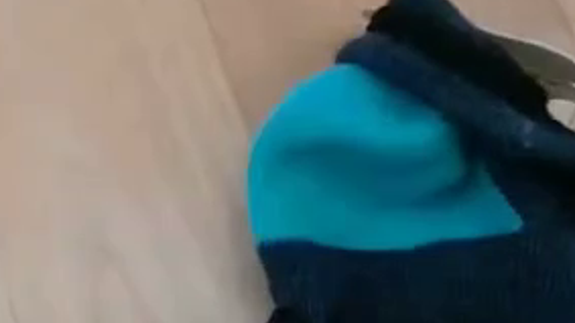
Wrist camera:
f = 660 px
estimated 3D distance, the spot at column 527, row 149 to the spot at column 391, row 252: 3cm
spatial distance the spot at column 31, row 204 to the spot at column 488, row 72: 8cm
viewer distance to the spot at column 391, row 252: 10cm
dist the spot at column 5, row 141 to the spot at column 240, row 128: 4cm
